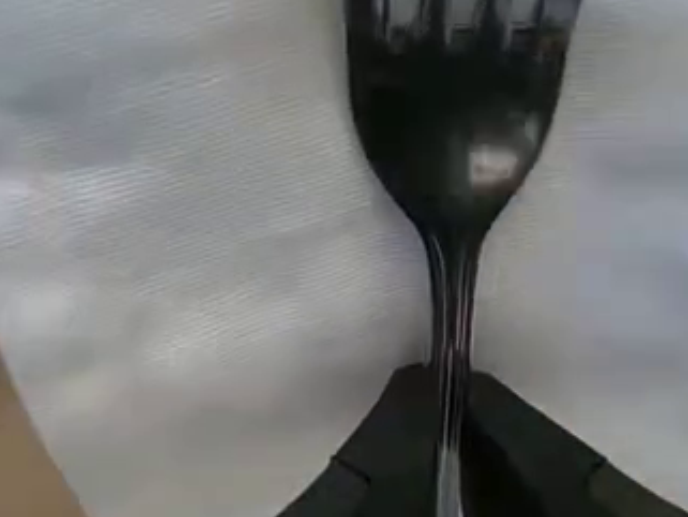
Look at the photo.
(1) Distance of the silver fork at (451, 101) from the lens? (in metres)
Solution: Roughly 0.085 m.
